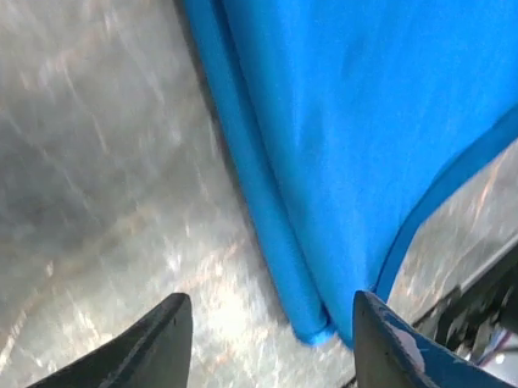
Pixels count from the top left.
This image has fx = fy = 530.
Counting only the direction the gripper points, the cloth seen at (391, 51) is ahead of the jaw tips by 4.1 inches.
Relative to the gripper, the cloth is on the right.
